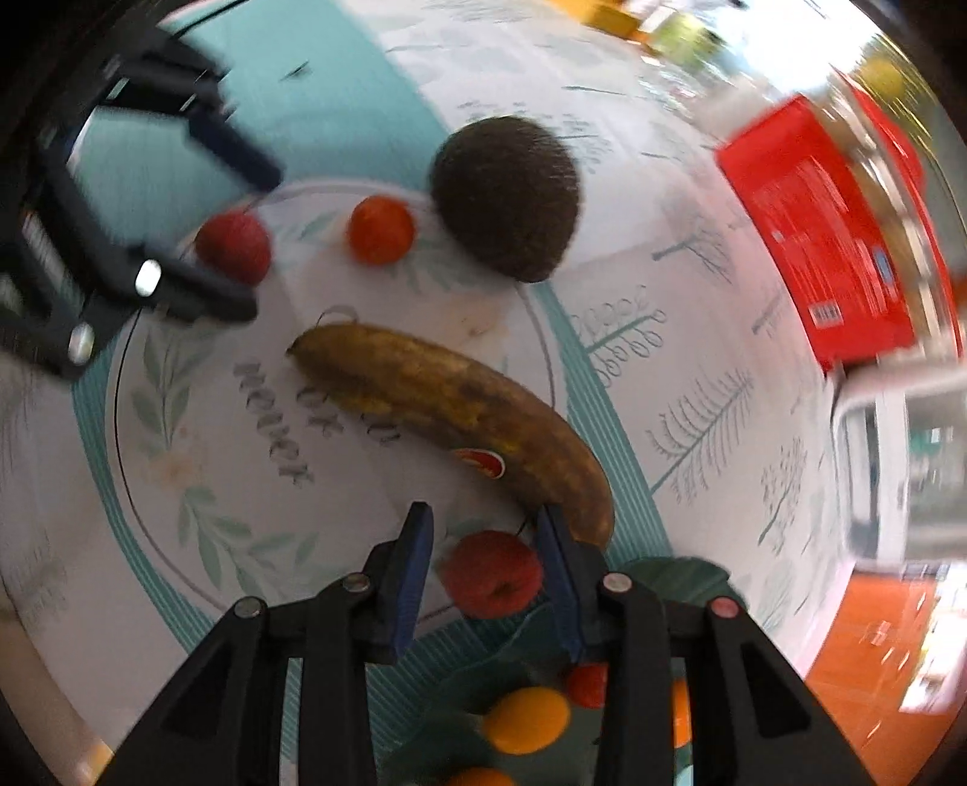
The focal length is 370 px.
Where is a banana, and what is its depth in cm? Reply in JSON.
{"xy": [381, 372], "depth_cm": 10.9}
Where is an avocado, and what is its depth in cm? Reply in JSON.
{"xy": [505, 187], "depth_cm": 11.1}
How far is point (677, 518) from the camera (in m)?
0.183
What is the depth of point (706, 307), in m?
0.215
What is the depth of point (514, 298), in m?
0.161
